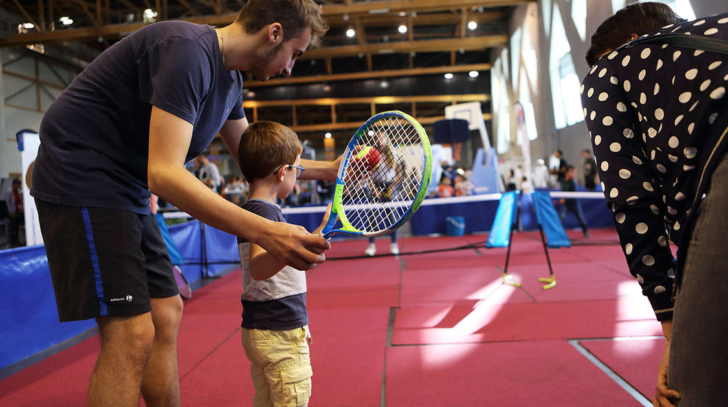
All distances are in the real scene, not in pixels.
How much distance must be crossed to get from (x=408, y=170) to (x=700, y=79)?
92 centimetres

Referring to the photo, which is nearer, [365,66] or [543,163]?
[543,163]

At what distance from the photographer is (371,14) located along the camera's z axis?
1652 centimetres

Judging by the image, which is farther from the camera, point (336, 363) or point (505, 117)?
point (505, 117)

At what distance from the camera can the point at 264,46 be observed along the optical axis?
54.1 inches

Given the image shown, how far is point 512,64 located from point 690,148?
18.3m

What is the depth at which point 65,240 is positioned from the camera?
4.27 ft

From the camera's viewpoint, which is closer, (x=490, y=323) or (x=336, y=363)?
(x=336, y=363)

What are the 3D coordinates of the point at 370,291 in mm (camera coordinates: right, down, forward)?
(65, 881, 4867)

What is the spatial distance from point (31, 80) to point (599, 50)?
19.9 meters

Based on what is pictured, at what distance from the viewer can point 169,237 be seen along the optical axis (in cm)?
472

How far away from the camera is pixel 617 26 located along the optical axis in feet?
4.16

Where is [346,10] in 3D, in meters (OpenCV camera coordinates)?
(-0.51, -5.66, 14.29)

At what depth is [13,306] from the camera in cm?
303

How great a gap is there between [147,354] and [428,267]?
5.14 meters

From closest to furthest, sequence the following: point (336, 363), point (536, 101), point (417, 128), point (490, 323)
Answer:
point (417, 128) < point (336, 363) < point (490, 323) < point (536, 101)

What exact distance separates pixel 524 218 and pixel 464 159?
40.6 feet

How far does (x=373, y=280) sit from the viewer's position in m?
5.45

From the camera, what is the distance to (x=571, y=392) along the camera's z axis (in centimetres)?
224

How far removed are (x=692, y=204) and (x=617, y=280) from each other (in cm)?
420

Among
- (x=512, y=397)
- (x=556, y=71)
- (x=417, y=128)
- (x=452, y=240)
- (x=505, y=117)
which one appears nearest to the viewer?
(x=417, y=128)

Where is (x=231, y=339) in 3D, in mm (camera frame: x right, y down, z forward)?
(-930, 960, 3438)

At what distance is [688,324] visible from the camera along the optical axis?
0.90 metres
